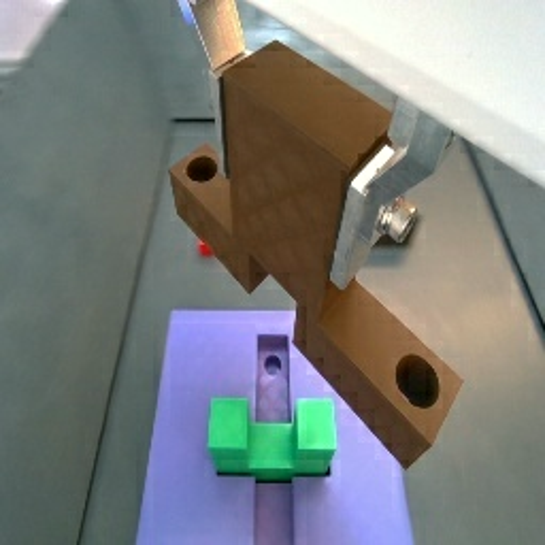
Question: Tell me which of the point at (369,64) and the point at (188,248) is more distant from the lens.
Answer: the point at (188,248)

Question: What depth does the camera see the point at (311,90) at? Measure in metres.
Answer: around 0.132 metres

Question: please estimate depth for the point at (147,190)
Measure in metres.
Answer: around 0.526 metres

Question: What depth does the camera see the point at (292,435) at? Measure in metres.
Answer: around 0.302 metres

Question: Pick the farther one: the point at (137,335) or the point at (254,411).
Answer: the point at (137,335)

